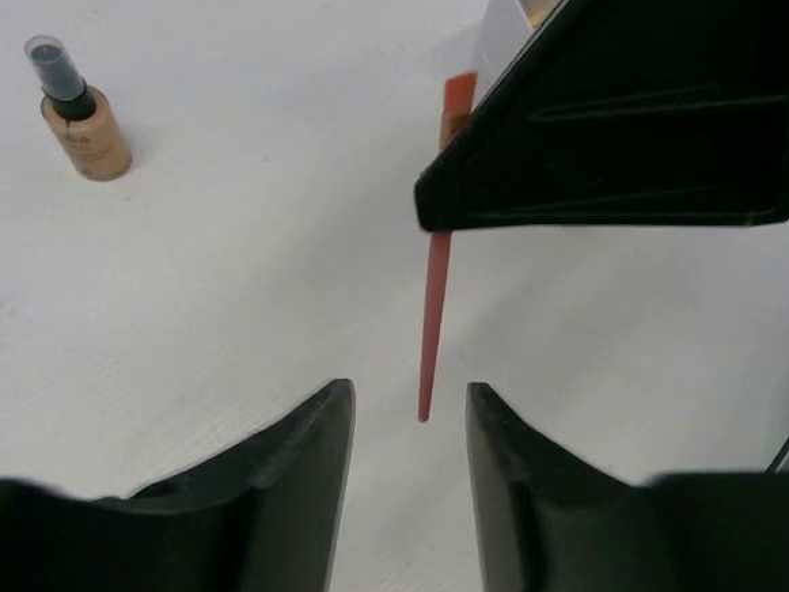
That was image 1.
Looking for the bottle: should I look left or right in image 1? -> left
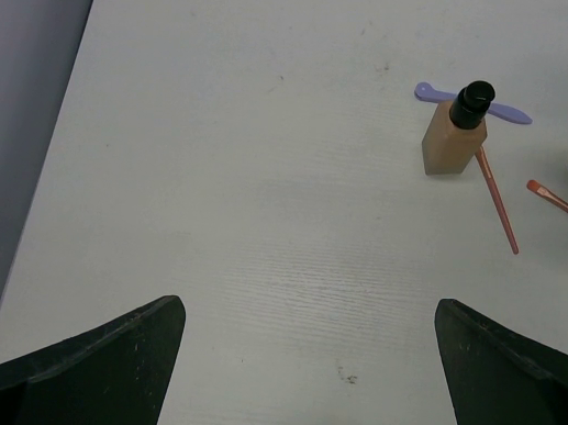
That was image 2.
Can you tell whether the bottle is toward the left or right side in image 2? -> right
